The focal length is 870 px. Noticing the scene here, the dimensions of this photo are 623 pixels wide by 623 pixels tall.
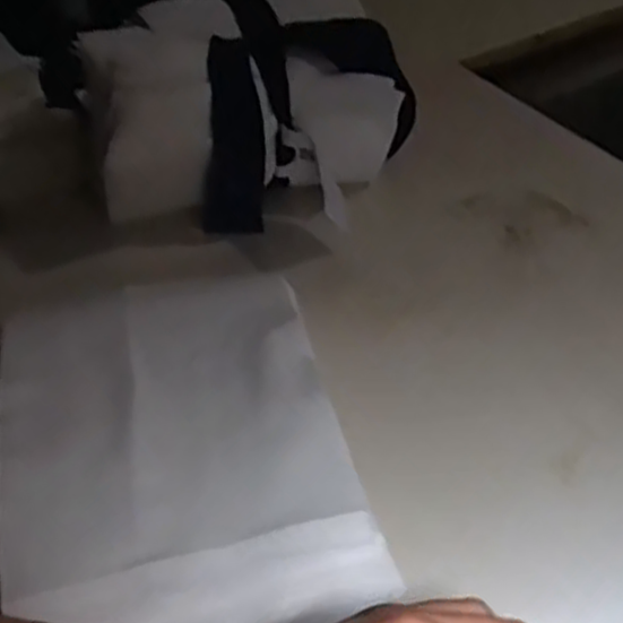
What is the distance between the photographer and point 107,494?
1.208ft

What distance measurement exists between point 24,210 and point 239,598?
0.349 m

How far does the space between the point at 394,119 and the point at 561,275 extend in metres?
0.152

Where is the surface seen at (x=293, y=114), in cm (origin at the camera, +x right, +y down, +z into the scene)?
(-1.2, -12.6, 55.9)

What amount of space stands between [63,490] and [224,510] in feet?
0.230

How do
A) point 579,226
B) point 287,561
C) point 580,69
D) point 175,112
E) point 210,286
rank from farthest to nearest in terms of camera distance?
1. point 580,69
2. point 579,226
3. point 175,112
4. point 210,286
5. point 287,561

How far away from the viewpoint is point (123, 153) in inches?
20.75

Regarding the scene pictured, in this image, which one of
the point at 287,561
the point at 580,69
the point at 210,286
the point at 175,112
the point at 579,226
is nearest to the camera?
the point at 287,561

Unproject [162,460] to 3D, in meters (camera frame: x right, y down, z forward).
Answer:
(-0.066, 0.066, 0.383)

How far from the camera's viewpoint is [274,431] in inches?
15.52

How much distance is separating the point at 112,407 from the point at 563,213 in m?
0.344

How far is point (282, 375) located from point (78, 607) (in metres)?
0.141

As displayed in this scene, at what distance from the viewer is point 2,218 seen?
1.943ft

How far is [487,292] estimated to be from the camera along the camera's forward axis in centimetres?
54.3

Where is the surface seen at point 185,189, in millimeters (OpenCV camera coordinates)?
(-82, -79, 565)

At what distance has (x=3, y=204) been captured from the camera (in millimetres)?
595

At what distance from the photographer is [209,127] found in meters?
0.543

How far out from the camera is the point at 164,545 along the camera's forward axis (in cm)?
34.7

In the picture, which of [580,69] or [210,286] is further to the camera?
[580,69]

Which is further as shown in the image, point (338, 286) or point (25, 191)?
point (25, 191)

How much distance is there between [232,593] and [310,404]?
0.312 feet

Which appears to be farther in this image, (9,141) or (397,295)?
(9,141)

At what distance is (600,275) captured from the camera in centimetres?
54.9
